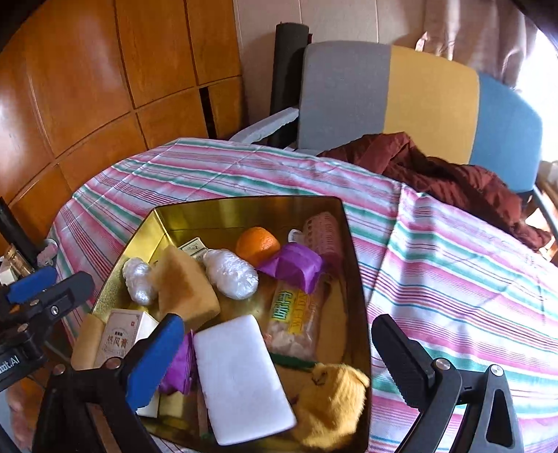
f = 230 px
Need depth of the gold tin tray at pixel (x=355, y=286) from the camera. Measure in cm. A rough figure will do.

Approx. 19 centimetres

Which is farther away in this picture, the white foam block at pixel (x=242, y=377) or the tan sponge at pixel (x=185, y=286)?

The tan sponge

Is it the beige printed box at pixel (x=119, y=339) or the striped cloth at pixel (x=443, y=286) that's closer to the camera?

The beige printed box

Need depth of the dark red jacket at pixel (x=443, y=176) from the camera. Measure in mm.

Approx. 423 millimetres

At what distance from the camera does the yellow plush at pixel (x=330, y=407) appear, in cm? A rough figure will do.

Approx. 10 centimetres

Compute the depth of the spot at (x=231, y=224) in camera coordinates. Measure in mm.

Approx. 322 millimetres

